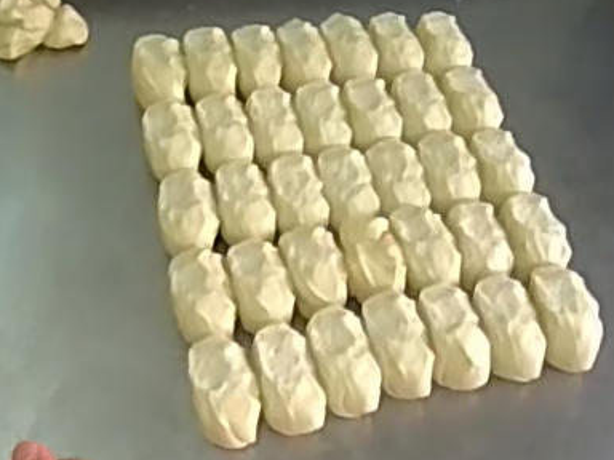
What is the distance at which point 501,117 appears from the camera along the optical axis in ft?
2.57

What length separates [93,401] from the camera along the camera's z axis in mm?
622

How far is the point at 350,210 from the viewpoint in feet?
2.31

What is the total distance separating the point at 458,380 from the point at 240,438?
0.503 ft

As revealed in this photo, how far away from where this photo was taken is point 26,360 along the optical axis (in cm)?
64.0

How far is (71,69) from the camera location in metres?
0.82

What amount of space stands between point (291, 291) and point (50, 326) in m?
0.17

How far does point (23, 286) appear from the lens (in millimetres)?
676

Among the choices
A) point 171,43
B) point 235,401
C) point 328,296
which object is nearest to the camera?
point 235,401

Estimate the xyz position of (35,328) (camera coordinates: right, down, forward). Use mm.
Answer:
(-195, 71, 655)

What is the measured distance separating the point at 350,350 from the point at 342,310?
3.2 cm

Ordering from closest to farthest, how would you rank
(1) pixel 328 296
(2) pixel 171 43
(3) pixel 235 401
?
(3) pixel 235 401
(1) pixel 328 296
(2) pixel 171 43

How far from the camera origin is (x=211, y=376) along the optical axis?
601 mm

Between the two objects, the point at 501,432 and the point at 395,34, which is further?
the point at 395,34

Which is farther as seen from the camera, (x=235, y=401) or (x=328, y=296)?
(x=328, y=296)

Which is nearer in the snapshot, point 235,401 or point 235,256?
point 235,401

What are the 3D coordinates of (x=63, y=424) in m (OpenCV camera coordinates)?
(-0.163, 0.129, 0.609)

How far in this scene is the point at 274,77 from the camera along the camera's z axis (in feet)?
2.57

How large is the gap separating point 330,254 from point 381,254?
0.04 metres

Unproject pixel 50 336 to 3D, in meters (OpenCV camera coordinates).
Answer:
(-0.183, 0.076, 0.650)

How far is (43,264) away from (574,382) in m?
0.40

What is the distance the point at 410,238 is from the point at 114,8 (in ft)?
1.25

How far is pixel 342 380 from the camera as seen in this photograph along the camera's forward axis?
610 mm
